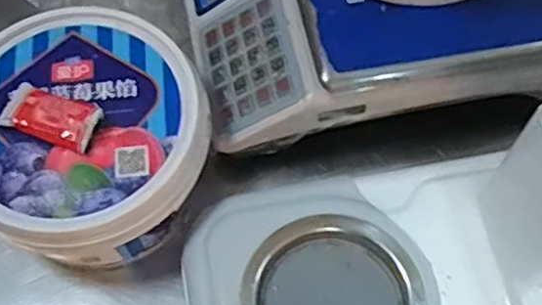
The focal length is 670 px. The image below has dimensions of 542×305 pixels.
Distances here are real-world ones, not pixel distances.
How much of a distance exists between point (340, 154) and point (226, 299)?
0.612ft

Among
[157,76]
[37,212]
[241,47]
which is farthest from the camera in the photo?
[241,47]

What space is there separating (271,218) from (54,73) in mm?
212

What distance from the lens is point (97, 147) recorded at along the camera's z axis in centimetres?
49.9

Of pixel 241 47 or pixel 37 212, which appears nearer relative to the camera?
pixel 37 212

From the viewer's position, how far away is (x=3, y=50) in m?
0.54

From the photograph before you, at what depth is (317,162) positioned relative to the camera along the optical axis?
632mm

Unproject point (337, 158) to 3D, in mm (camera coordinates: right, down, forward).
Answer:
(62, 6, 633)

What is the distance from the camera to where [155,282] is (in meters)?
0.57

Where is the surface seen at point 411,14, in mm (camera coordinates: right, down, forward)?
(114, -112, 553)

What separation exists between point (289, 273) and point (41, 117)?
228 mm

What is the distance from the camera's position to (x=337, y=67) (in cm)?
53.0

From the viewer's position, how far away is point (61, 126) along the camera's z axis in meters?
0.50

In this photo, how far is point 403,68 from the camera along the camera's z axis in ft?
1.75

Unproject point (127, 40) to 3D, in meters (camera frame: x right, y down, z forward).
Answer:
(-0.120, -0.093, 0.553)

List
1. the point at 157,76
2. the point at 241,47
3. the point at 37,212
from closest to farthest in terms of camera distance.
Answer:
1. the point at 37,212
2. the point at 157,76
3. the point at 241,47

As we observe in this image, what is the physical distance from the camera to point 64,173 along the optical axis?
0.50 m

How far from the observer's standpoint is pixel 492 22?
0.54m

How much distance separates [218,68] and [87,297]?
232mm

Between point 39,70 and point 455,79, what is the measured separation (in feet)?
1.11

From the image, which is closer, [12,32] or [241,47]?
[12,32]

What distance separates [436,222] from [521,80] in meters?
0.15

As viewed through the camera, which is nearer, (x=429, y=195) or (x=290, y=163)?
(x=429, y=195)
